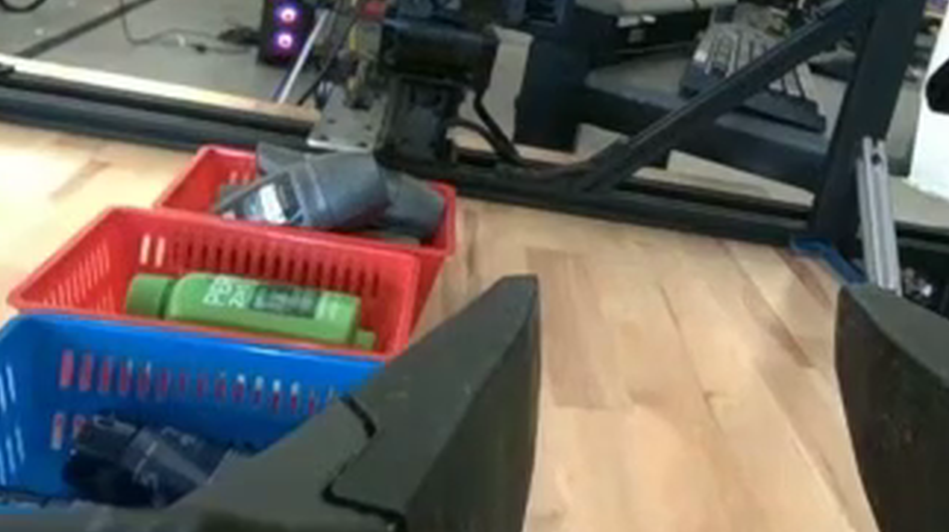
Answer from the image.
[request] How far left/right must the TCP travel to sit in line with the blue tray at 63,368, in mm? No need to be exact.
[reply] left 220
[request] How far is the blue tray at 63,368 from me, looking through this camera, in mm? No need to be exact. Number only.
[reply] 365
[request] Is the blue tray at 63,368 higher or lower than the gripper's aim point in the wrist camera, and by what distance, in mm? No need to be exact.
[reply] down 146
